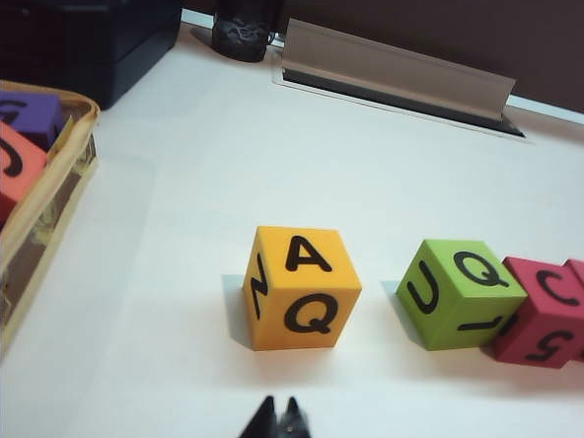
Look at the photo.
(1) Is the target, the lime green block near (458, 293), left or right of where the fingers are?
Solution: Should be right.
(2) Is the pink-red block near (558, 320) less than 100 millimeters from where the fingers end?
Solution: no
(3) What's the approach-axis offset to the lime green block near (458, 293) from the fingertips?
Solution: 0.147 meters along the approach axis.
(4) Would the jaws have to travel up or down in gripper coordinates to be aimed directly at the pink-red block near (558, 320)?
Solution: Move the gripper down.
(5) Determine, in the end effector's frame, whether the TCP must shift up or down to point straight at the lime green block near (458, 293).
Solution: Move down.
